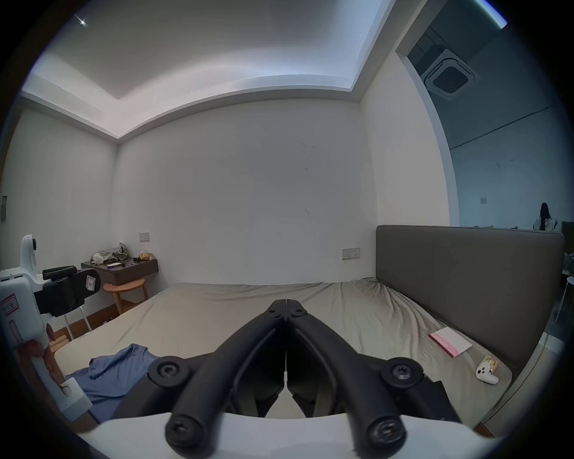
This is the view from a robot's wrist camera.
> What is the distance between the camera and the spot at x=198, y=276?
1.49 m.
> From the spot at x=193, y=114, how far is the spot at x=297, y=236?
1.81 m.
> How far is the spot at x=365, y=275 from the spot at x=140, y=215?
2.52 m.
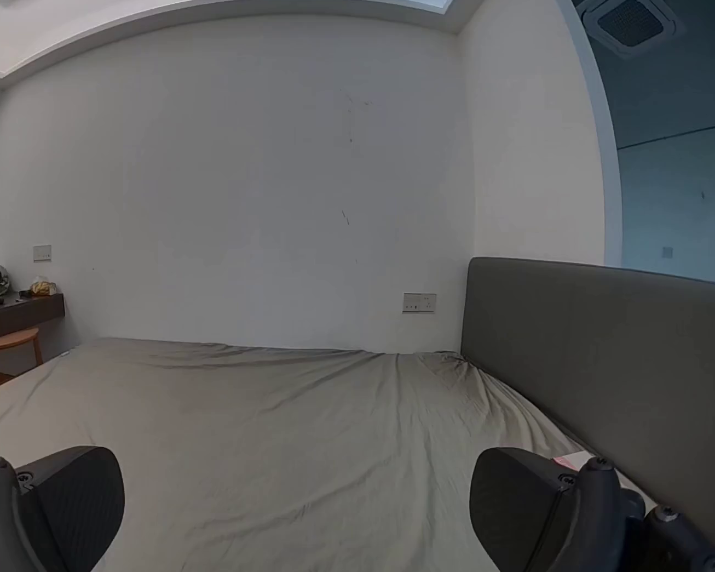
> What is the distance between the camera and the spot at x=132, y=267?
1.30 m.
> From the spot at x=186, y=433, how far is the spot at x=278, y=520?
0.38 m.
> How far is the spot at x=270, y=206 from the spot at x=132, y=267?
0.79 m.
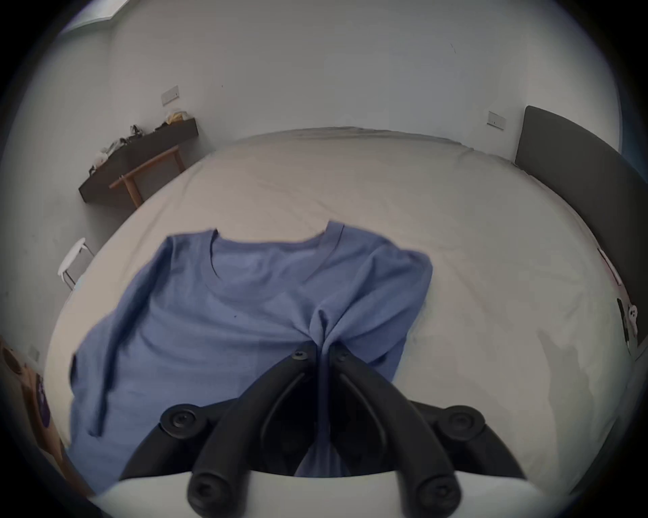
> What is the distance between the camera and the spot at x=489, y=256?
0.21 m.
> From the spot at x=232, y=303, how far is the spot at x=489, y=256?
0.33 m.
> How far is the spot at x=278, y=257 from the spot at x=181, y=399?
0.18 m.
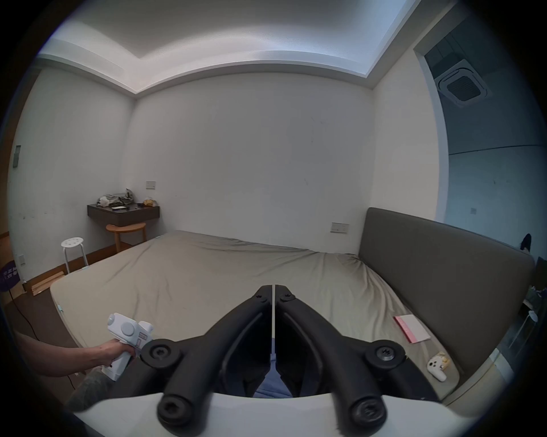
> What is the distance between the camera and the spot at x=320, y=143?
1.37 m.
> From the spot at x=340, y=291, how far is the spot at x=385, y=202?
0.84 m.
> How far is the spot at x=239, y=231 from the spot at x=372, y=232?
1.24 m.
